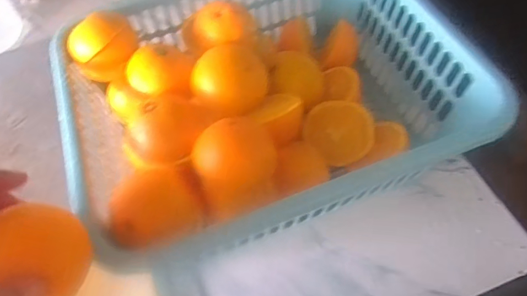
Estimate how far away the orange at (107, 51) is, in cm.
44.5
